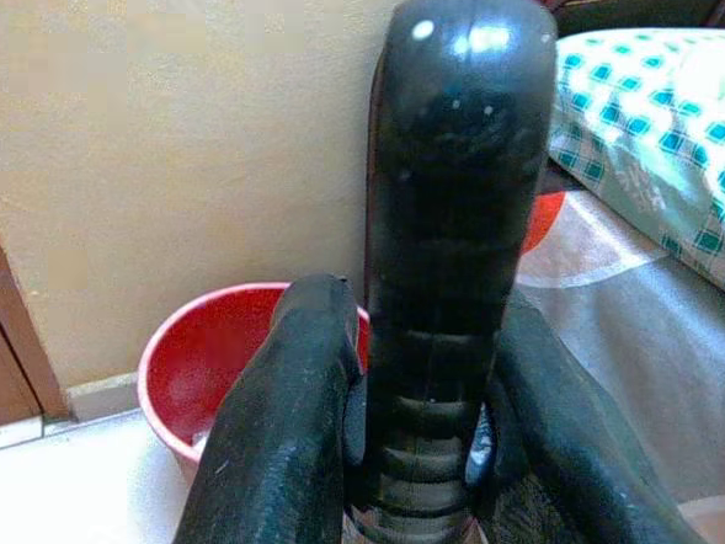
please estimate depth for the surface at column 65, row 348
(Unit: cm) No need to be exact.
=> 70 centimeters
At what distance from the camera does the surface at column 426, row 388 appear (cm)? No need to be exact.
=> 6 centimeters
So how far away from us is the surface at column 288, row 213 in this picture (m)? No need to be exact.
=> 0.69 meters
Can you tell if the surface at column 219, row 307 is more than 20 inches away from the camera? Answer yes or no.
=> Yes
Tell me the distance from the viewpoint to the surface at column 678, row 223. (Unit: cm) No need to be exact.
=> 38 centimeters
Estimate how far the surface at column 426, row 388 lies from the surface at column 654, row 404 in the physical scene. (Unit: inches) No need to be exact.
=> 16 inches
